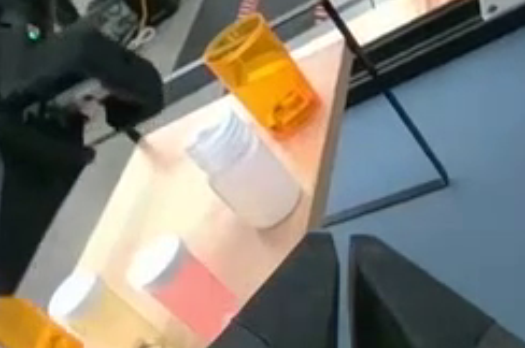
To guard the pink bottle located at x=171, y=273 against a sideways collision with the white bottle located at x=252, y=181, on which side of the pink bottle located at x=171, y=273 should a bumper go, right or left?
right
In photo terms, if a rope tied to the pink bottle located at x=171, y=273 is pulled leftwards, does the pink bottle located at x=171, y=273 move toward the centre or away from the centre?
away from the centre
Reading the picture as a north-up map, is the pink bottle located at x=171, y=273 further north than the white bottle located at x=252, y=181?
no
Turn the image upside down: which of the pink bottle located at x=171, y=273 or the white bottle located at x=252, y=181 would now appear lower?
the white bottle
